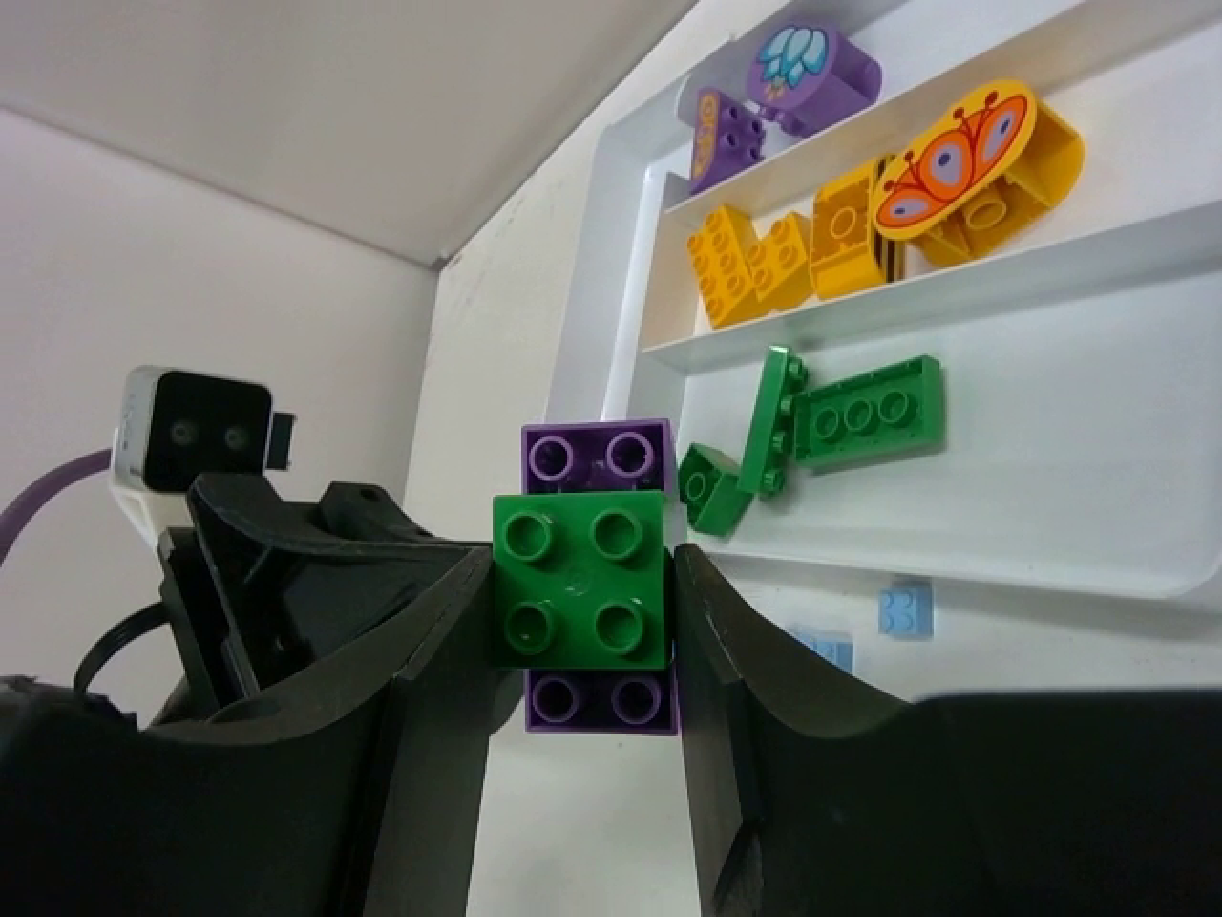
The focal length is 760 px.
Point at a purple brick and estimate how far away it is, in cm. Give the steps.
Position in the image: (728, 144)
Edges: (693, 140), (760, 147)
Size in pixels = √((760 - 693)² + (147 - 140)²) = 67 px
Actual size ≈ 3.5 cm
Distance = focal length × actual size / size in pixels = 760 × 3.5 / 67 = 39.7 cm
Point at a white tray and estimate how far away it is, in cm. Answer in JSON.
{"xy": [1075, 482], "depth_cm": 23.2}
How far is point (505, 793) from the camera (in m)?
0.50
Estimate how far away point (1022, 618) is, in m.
0.24
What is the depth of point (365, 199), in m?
0.82
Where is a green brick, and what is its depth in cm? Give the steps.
Position in the image: (579, 587)
Edges: (581, 493), (581, 667)
Size in pixels = 667 - 493 = 174 px
Actual size ≈ 3.1 cm
Distance = focal length × actual size / size in pixels = 760 × 3.1 / 174 = 13.5 cm
